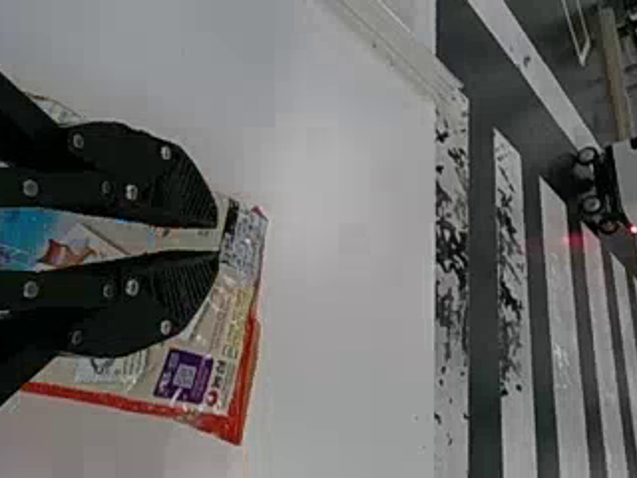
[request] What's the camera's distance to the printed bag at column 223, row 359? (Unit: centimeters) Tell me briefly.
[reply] The printed bag at column 223, row 359 sits 26.6 centimeters from the camera.
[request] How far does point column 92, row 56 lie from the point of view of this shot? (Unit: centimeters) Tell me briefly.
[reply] The camera is separated from point column 92, row 56 by 30.5 centimeters.
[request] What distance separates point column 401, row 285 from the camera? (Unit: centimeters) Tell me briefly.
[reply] The estimated depth of point column 401, row 285 from the camera is 49.2 centimeters.
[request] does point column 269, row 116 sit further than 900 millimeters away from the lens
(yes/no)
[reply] no
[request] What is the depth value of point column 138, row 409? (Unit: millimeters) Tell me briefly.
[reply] Point column 138, row 409 sits 233 millimeters from the camera.
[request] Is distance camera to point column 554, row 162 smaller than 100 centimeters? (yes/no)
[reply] no
